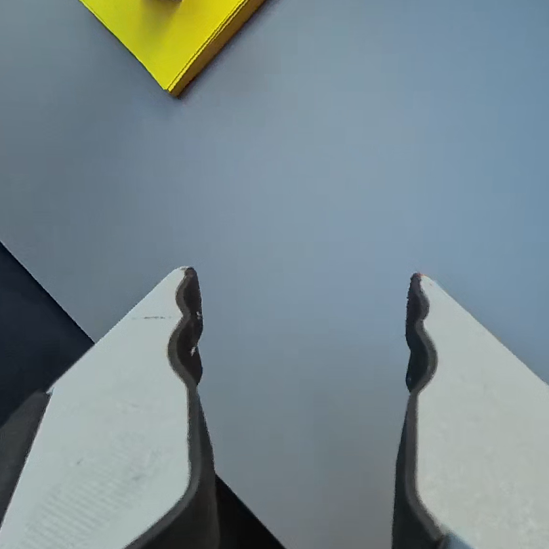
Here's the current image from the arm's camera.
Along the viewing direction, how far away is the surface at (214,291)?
The camera is 24.4cm from the surface at (214,291).
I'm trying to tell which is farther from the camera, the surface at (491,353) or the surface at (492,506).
That's the surface at (491,353).
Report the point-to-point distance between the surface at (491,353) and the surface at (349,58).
Approximately 17.5cm.
